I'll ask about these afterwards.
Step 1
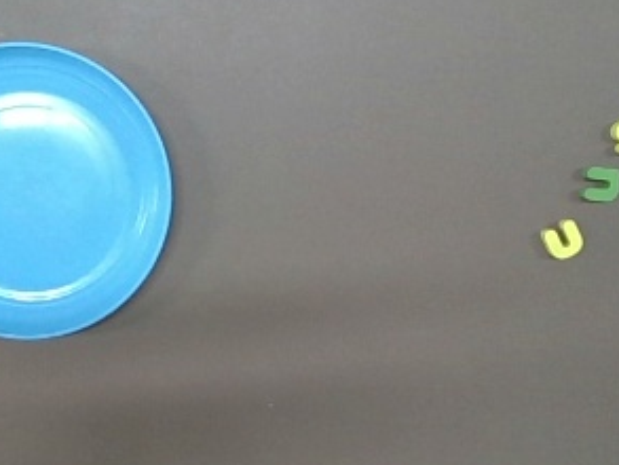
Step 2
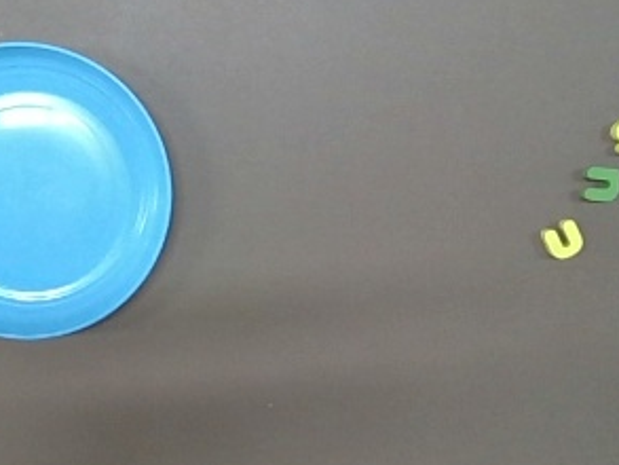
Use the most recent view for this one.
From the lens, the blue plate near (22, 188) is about 54 centimetres away.
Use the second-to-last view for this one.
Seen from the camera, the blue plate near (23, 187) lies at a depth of 54 centimetres.
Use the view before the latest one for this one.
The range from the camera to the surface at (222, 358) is 58 centimetres.
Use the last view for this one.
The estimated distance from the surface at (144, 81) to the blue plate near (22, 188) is 11 centimetres.
